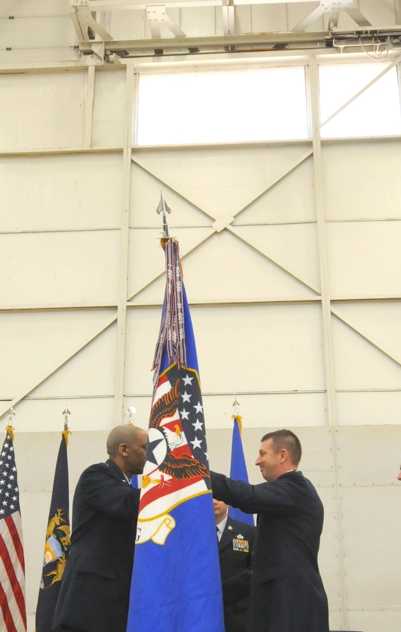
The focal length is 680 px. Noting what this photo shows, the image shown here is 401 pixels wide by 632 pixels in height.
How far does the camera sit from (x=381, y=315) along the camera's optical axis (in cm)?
764

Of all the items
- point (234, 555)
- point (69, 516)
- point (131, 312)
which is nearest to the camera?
point (234, 555)

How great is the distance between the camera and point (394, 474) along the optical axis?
22.3 feet

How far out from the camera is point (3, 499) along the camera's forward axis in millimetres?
5801

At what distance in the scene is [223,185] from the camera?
27.5ft

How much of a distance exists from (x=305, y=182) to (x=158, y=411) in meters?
5.66

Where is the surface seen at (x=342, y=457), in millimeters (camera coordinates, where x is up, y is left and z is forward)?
(-1478, -1480, 6915)

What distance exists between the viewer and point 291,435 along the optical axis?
3.17m

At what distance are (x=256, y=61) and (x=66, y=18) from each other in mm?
2719

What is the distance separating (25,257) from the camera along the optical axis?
829cm

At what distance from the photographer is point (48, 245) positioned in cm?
831

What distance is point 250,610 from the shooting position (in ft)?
9.30

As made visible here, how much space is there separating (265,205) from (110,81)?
2.63m

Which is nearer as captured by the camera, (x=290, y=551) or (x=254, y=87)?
(x=290, y=551)

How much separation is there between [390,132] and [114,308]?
404 centimetres

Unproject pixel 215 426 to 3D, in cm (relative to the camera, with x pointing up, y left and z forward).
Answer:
(-119, -16, 723)

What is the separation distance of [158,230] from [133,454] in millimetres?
5242

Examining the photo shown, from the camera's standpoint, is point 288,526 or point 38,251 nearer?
point 288,526

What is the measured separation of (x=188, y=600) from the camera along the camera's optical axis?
288 cm

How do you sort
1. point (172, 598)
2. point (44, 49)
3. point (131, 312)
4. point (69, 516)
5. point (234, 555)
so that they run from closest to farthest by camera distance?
point (172, 598)
point (234, 555)
point (69, 516)
point (131, 312)
point (44, 49)

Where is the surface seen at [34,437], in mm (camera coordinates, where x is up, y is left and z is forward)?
(-1304, 1766, 7325)

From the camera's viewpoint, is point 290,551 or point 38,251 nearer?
point 290,551

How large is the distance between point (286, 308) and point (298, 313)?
156 mm
